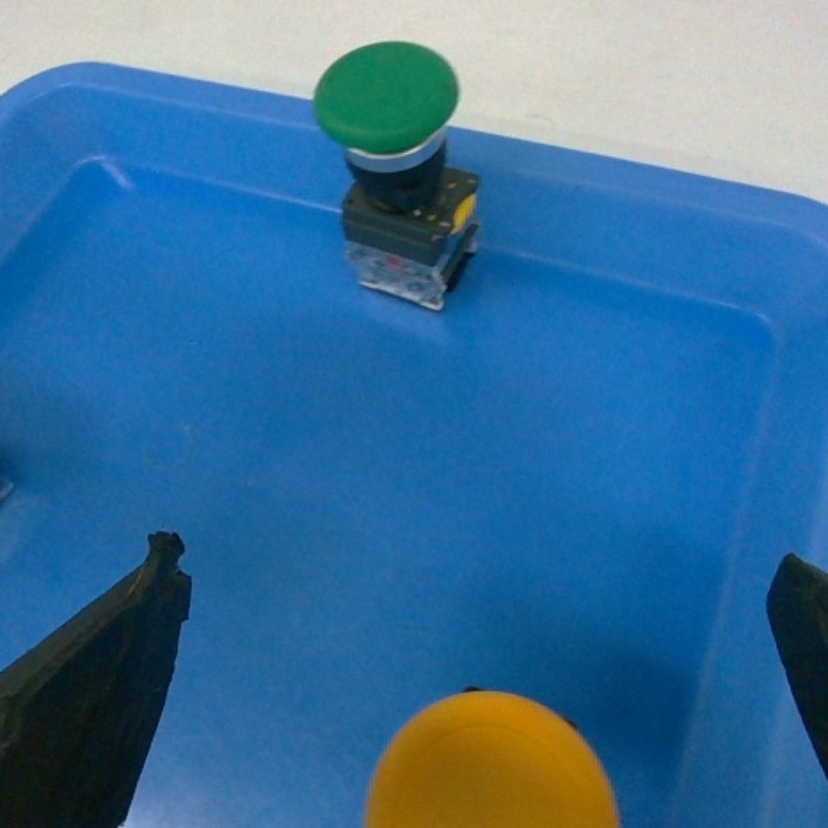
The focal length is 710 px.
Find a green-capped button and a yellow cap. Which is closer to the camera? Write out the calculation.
Green-capped button: pixel (386, 96), depth ≈ 18.1 cm
Yellow cap: pixel (493, 761), depth ≈ 10.9 cm
Compare the depths: 10.9 < 18.1
Closer to the camera: yellow cap
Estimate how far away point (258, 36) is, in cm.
33.0
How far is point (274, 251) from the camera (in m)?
0.261
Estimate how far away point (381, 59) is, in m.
0.185
